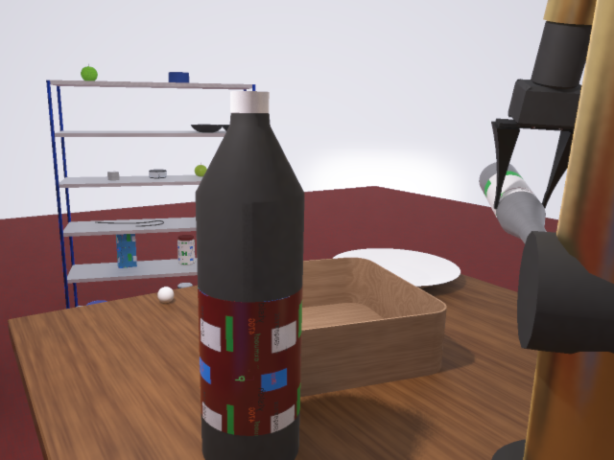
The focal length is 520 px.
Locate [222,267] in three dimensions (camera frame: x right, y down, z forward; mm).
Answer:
(-65, 29, 390)

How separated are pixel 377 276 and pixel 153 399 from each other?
1.209 feet

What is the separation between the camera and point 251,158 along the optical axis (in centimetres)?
38.4

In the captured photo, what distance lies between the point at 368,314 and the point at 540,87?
37.8 cm

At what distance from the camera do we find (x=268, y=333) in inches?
15.84

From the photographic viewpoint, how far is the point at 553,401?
361 mm

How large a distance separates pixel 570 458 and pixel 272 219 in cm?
25.9

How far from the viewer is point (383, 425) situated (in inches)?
19.99

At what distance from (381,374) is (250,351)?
231 millimetres

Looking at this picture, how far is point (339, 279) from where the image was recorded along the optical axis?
31.66 inches

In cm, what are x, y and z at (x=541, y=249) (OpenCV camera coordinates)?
(15.0, 1.3, 34.2)

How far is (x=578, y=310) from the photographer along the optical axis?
32.6 cm

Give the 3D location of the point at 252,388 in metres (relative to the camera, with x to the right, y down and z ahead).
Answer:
(-0.043, 0.126, 0.409)

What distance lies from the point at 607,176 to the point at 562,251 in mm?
56

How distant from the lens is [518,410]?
54.4 cm

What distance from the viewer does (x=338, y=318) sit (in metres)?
0.755

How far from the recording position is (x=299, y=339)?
0.435 m

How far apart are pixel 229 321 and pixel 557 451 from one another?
0.246 metres
